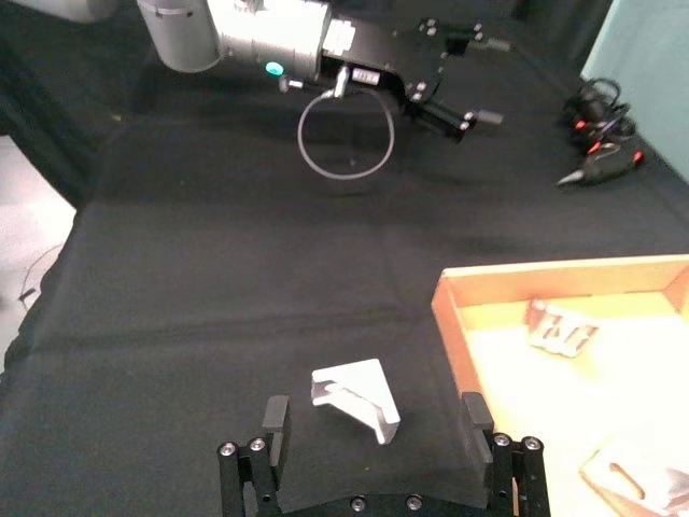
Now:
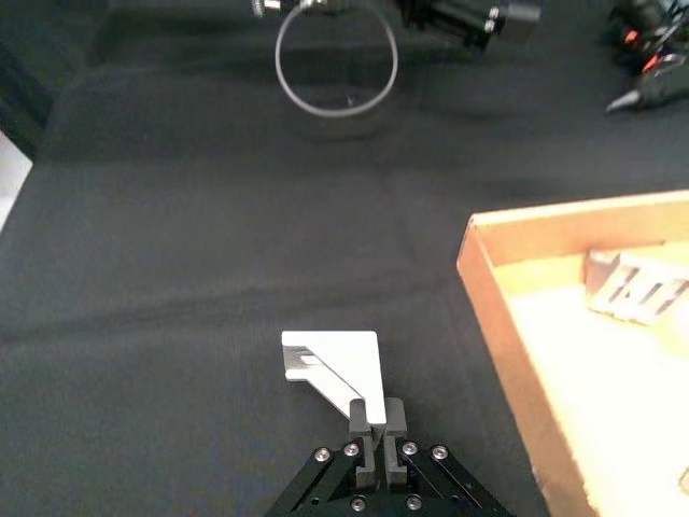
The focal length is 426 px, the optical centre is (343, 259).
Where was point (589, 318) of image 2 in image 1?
[529, 350]
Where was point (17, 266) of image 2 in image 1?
[83, 286]
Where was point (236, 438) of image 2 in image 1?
[261, 428]
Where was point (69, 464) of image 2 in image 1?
[135, 442]
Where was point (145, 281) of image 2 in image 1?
[187, 304]
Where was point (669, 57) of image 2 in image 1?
[608, 145]
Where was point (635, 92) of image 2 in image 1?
[580, 171]
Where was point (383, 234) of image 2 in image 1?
[376, 276]
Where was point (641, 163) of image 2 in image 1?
[580, 229]
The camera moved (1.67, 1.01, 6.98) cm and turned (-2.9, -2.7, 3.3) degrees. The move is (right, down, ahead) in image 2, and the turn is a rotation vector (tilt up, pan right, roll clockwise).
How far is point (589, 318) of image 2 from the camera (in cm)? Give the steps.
In image 1: (529, 350)
Lens distortion: small
With the camera's turn undone = (529, 350) rotated by (2.9, 2.7, -3.3) degrees = (556, 318)
Disparity in x = 556 − 589 = -33 px
Pixels from centre = 556 − 343 = 213 px
Depth = (focal length × move right − pixels from centre × move ahead) ÷ disparity = (426 × 1.67 − 213 × 6.98) ÷ (-33) = (711.42 − 1486.74) ÷ (-33) = -775.32 ÷ (-33) = 23.5 cm
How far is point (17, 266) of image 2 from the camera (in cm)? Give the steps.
In image 1: (83, 286)
Lens distortion: small
With the camera's turn undone = (83, 286) rotated by (2.9, 2.7, -3.3) degrees = (112, 278)
Disparity in x = 112 − 17 = 95 px
Pixels from centre = 112 − 343 = -231 px
Depth = (focal length × move right − pixels from centre × move ahead) ÷ disparity = (426 × 1.67 − (-231) × 6.98) ÷ 95 = (711.42 − (-1612.38)) ÷ 95 = 2323.8 ÷ 95 = 24.5 cm
